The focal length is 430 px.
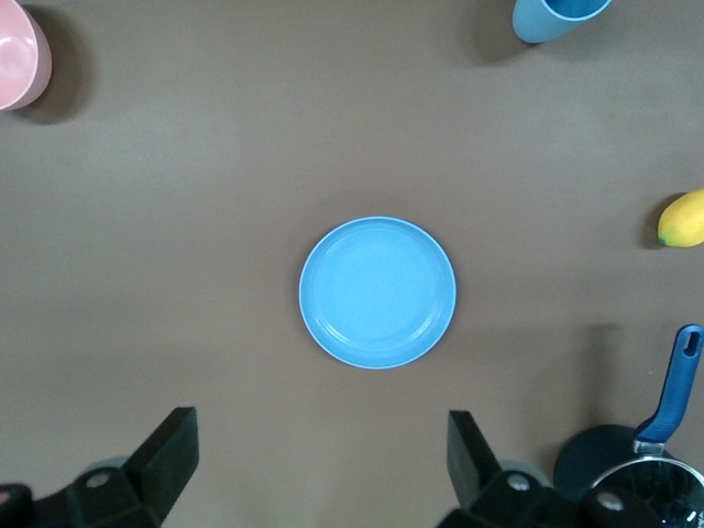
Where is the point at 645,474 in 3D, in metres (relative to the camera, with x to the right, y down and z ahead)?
(0.351, 0.253, 0.510)

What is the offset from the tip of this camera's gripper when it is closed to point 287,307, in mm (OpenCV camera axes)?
(-79, -4, 404)

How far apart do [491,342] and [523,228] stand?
158 millimetres

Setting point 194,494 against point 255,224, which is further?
point 194,494

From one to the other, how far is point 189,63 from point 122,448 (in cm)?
53.5

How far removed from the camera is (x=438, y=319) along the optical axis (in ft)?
1.81

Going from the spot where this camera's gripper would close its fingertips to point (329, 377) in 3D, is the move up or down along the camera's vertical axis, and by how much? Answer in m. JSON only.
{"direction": "down", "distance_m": 0.094}

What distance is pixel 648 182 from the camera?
53.4 centimetres

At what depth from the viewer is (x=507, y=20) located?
50.5 centimetres

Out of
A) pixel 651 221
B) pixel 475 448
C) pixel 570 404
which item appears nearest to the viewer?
pixel 475 448

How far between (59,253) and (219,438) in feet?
1.09

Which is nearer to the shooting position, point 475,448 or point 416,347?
point 475,448

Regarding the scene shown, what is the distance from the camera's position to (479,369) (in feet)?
1.90

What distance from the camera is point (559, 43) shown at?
1.669ft

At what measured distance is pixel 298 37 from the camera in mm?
511

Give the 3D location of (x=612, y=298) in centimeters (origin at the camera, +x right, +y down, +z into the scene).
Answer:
(34.1, 4.4, 56.0)

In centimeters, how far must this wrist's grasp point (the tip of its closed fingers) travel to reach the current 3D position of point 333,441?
47.6

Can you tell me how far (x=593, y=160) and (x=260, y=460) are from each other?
604 millimetres

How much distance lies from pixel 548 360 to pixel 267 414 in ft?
1.29

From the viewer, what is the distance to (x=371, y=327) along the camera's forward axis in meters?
0.56

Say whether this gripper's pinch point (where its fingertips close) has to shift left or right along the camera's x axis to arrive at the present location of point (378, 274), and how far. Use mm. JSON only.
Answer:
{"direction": "right", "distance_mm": 42}

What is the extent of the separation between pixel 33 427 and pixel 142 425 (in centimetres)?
15.7

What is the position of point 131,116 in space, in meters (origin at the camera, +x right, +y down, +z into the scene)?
(-0.279, -0.187, 0.528)

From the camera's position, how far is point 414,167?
535 millimetres

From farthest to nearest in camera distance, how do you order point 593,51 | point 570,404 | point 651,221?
1. point 570,404
2. point 651,221
3. point 593,51

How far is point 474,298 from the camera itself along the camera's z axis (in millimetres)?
563

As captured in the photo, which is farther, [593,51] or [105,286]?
[105,286]
